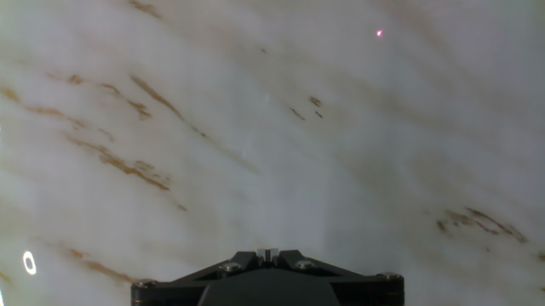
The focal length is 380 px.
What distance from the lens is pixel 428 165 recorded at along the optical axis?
0.304 metres

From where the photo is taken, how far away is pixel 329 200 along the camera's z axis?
31.0 centimetres

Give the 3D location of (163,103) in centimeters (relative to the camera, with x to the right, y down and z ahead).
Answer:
(-8.7, -3.6, 30.0)

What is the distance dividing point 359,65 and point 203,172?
148mm

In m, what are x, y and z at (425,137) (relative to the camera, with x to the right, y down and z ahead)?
(0.117, -0.010, 0.301)

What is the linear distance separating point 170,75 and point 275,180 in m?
0.116

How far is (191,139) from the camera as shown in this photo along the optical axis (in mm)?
304

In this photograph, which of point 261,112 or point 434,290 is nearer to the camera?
point 261,112

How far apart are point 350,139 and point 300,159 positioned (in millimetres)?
42

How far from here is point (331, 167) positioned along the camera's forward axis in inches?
12.03

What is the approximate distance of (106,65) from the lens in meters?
0.296

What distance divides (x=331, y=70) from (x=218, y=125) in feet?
0.320

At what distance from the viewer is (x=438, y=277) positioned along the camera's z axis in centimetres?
31.8

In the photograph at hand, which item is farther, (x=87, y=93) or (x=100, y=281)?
(x=100, y=281)

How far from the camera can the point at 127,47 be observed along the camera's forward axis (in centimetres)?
29.4

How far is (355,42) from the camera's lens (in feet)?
0.954

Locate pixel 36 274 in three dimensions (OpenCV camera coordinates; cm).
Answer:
(-20.0, 10.5, 32.3)

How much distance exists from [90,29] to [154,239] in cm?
17.1

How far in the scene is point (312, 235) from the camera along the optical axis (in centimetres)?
31.4

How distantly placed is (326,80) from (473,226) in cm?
16.7

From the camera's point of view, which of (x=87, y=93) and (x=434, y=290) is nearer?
(x=87, y=93)
